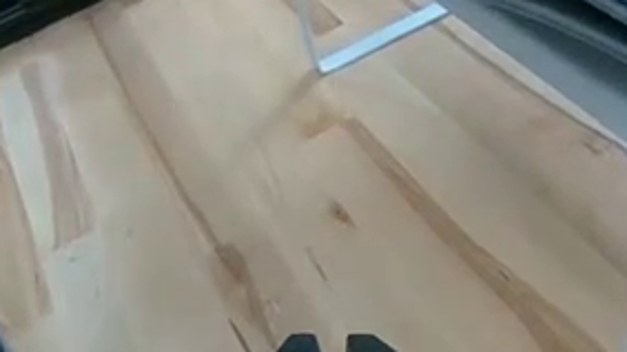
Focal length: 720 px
Prompt: Guess how far the spot at pixel (78, 295) is from the lens.
Response: 42.3 centimetres.

Prompt: The spot at pixel (14, 100) — depth?
Response: 59.8 centimetres.

Prompt: Is the camera closer to the spot at pixel (419, 5) than to the spot at pixel (561, 284)? Answer yes or no.
Response: No.

Prompt: How far does the spot at pixel (38, 23) lie from the point of view of this shot?
Response: 67.1 centimetres.

